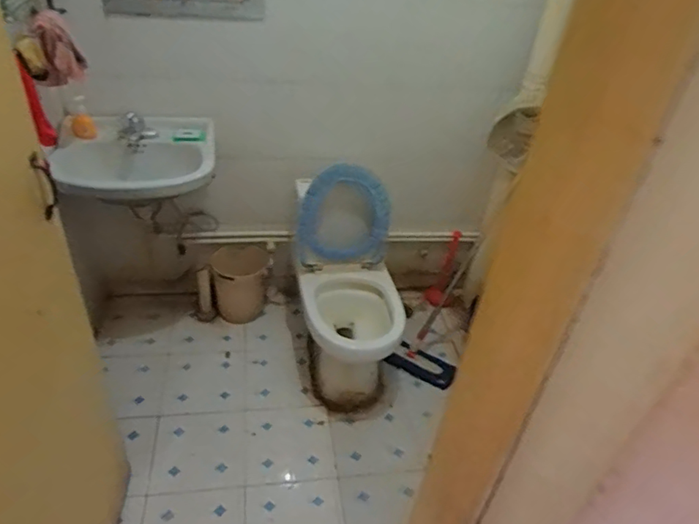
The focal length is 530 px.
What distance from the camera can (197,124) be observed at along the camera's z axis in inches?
74.59

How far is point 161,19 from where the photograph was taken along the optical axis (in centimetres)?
176.1

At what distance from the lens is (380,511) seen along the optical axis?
1637 mm

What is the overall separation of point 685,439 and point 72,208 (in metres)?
2.084

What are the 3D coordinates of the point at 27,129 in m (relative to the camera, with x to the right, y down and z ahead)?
(-0.608, -0.249, 1.003)

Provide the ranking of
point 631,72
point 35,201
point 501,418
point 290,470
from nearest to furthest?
point 631,72 → point 501,418 → point 35,201 → point 290,470

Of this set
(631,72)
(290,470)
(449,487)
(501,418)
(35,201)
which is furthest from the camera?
(290,470)

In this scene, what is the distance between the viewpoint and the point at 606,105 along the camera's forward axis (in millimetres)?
344

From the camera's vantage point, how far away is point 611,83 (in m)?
0.340

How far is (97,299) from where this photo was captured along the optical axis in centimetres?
226.8

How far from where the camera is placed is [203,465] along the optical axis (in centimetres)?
172.6

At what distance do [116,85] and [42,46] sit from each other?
0.391 m

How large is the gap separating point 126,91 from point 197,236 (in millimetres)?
610

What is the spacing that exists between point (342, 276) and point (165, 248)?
774 millimetres

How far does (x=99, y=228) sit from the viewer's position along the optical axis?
207.7cm

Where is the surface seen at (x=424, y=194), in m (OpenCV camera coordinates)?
(0.313, -0.284, 2.229)

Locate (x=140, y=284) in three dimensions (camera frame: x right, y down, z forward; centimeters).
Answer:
(-88.5, 9.4, 224.5)

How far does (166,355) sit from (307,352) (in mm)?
562

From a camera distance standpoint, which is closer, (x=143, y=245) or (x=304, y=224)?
(x=304, y=224)

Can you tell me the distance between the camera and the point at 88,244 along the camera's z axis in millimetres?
2111

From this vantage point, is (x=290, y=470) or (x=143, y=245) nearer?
(x=290, y=470)

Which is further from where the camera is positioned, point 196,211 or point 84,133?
point 196,211

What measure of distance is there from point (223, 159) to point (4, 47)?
1.108 metres
